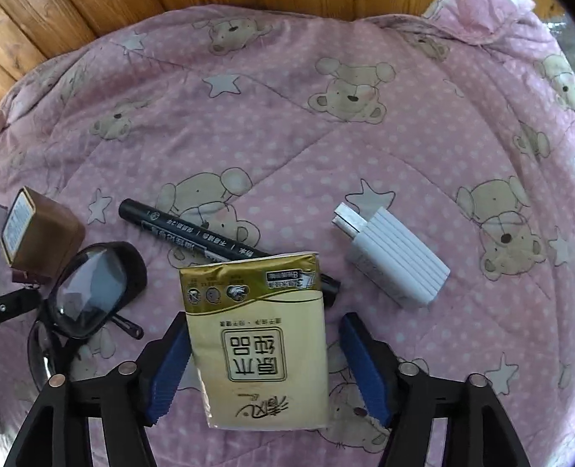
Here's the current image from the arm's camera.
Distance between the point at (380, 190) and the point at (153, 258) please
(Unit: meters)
0.13 m
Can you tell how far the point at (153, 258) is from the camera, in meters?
0.13 m
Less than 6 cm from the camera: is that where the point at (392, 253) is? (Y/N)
N
